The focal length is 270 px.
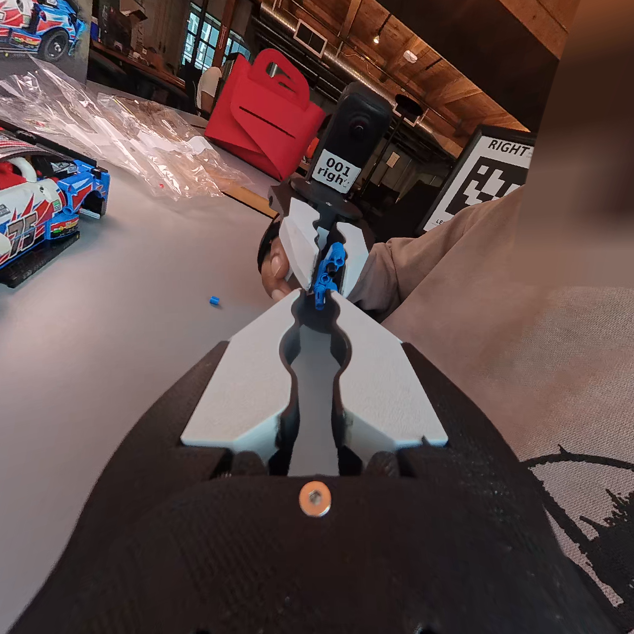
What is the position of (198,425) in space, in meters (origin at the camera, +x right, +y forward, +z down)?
(-0.030, 0.067, 0.027)

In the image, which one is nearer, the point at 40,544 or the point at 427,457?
the point at 427,457

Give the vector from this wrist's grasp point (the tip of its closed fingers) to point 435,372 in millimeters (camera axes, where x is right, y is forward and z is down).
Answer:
(37, -69, 32)

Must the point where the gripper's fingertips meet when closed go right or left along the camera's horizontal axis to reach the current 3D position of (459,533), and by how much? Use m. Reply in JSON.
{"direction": "right", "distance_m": 0.025}

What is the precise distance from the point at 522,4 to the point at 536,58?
53.3 centimetres

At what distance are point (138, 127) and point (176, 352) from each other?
0.488 m

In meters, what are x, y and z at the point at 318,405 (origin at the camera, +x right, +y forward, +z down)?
(0.001, 0.243, 0.080)

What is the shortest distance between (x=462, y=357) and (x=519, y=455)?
0.294 ft

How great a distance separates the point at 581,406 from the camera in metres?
0.168

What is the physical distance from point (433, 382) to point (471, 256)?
28.2cm

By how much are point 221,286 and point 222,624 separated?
307 mm

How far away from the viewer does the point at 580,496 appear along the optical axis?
0.497 feet

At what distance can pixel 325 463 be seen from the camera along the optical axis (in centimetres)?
19.9

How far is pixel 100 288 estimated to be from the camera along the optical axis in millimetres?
226

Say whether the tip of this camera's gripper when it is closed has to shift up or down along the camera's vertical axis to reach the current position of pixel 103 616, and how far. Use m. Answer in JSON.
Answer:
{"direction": "down", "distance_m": 0.057}

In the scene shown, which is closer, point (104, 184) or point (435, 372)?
point (435, 372)

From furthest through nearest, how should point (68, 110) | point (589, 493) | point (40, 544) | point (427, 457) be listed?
point (68, 110)
point (589, 493)
point (40, 544)
point (427, 457)

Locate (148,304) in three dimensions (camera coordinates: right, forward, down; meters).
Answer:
(-0.151, 0.239, -0.011)

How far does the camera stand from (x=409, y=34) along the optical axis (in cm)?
445.3

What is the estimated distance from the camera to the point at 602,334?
0.579 ft

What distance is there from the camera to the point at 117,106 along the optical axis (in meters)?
0.472

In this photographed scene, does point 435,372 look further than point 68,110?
No

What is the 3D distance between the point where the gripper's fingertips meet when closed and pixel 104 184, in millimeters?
303

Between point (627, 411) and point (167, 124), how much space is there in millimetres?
775

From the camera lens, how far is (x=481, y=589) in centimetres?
4.0

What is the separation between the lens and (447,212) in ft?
2.469

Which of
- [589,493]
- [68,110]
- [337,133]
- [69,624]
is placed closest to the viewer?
[69,624]
